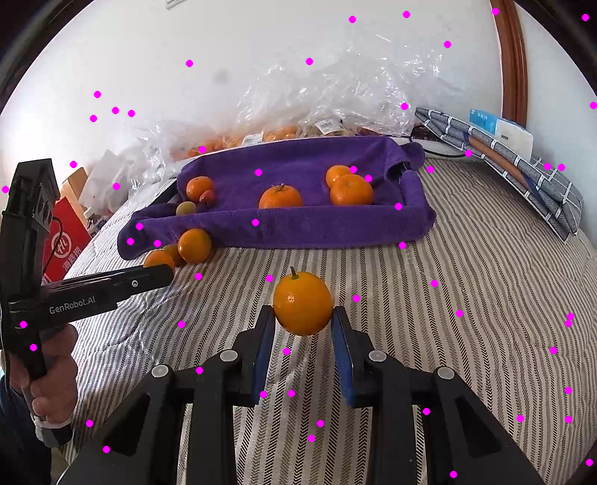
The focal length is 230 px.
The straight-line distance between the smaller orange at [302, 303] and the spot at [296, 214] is 9.5cm.
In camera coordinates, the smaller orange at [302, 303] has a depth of 10.6cm.
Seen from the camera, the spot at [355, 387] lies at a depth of 6.7cm.
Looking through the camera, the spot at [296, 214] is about 18.3cm away.
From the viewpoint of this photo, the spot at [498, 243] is 16.4cm away.
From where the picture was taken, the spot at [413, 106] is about 28.0cm away.
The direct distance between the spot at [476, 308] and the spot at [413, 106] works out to 31.8cm.
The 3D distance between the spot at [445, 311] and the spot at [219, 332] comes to 16.1cm.
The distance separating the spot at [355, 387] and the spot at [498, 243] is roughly 20.7cm.
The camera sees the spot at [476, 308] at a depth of 12.8cm.
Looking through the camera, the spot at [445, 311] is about 13.4cm away.
